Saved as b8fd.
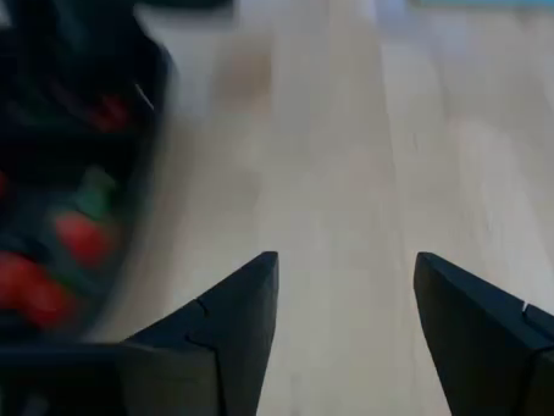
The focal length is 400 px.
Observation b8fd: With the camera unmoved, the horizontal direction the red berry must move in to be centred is right.
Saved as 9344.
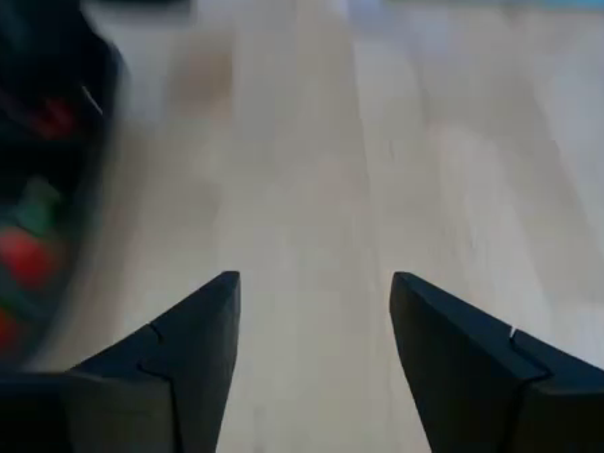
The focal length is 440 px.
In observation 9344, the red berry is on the left.
